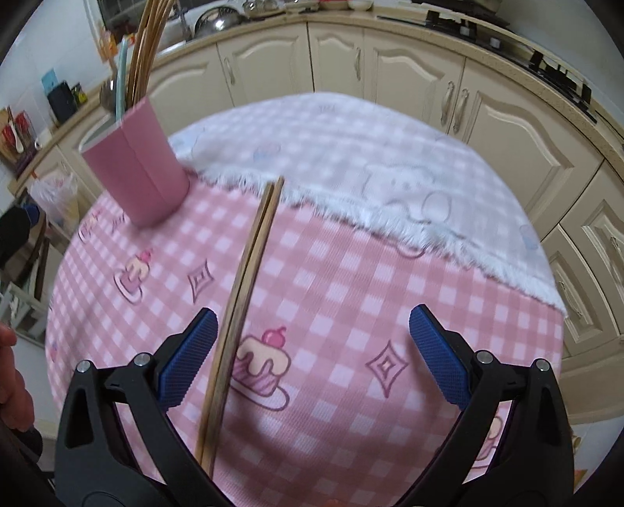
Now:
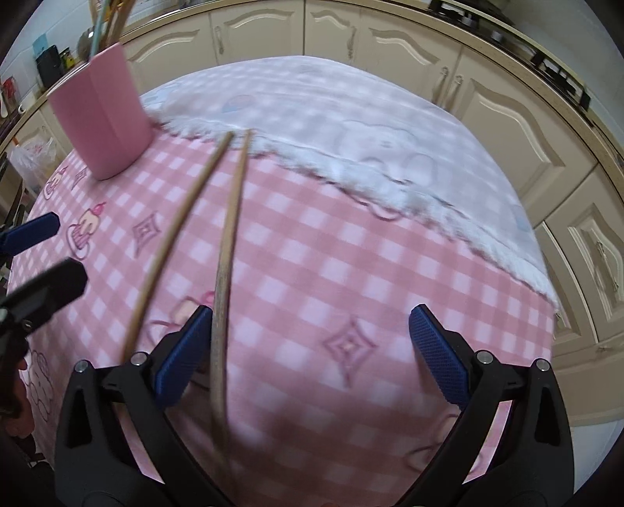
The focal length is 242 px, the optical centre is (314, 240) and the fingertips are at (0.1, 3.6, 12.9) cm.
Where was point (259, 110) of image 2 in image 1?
[288, 158]
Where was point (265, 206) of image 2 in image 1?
[308, 253]
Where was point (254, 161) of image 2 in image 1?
[293, 211]
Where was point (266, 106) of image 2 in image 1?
[294, 153]
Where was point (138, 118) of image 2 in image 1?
[173, 169]
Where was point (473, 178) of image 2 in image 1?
[484, 207]
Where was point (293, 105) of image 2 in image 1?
[318, 150]
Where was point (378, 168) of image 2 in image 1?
[401, 211]
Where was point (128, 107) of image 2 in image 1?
[162, 158]
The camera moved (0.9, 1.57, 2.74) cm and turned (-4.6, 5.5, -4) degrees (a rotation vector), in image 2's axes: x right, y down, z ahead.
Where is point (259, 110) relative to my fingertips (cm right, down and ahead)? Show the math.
Match in image 1: (288, 158)
Lens distortion: too large to triangulate
Depth by eye ≈ 19.0 cm
Right of the camera ≈ -4.9 cm
Down from the camera ≈ -11.6 cm
Offset = (right, down, depth) - fingertips = (-4.9, -11.6, 19.0) - (0.1, 3.6, 12.9) = (-5.0, -15.2, 6.1) cm
Is that point where the fingertips would close? no
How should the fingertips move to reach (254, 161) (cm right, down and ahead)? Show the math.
Match in image 1: (293, 211)
Lens distortion: too large to triangulate
Depth by eye ≈ 16.1 cm
Right of the camera ≈ -4.2 cm
Down from the camera ≈ -5.6 cm
Offset = (right, down, depth) - fingertips = (-4.2, -5.6, 16.1) - (0.1, 3.6, 12.9) = (-4.3, -9.2, 3.2) cm
Is that point where the fingertips would close? no
